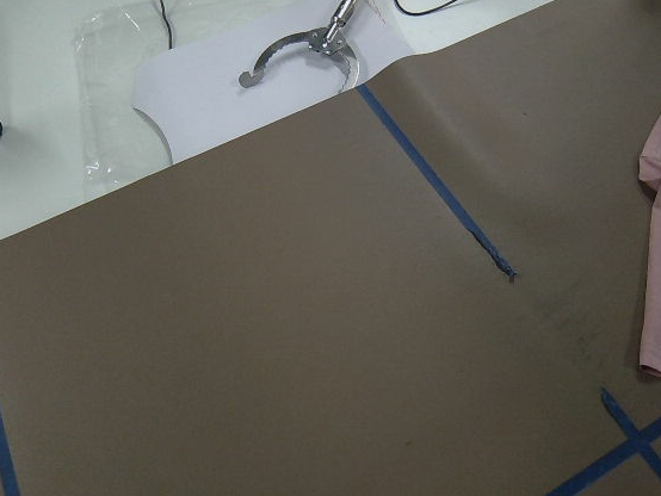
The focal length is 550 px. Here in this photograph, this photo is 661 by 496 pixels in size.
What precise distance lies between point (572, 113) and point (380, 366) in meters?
0.316

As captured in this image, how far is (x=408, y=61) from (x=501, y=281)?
260mm

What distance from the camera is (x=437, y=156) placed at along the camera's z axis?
20.31 inches

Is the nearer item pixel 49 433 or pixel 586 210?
pixel 49 433

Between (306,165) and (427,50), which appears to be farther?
(427,50)

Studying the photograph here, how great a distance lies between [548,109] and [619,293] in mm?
200

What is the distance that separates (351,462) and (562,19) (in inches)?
20.04

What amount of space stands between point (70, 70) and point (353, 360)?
22.66 inches

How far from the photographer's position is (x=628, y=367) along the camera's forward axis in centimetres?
41.1

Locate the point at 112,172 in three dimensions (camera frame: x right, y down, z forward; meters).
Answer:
(-0.253, -0.088, 0.655)

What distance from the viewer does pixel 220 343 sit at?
43.9 centimetres

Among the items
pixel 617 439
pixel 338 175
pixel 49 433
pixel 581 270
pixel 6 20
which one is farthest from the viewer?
pixel 6 20

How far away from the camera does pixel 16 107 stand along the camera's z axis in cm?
71.5

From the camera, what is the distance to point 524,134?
1.716 ft

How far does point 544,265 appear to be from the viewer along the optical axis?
0.455 meters

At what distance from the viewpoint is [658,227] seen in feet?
1.531

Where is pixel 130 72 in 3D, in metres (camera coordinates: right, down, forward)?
(-0.260, -0.230, 0.734)

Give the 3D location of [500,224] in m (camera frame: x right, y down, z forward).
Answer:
(0.147, -0.020, 0.477)

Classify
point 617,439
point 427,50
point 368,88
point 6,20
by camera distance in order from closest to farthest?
point 617,439 < point 368,88 < point 427,50 < point 6,20

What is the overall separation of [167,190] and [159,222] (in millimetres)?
34

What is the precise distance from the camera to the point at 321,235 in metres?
0.481

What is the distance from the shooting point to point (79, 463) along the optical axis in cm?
40.2
